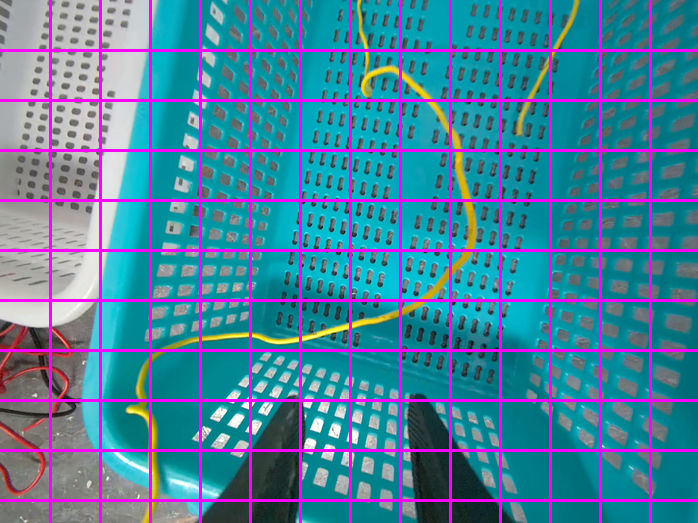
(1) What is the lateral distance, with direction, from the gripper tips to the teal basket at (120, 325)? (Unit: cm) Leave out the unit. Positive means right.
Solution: -11.1
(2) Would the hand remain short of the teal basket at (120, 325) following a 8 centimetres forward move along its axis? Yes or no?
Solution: no
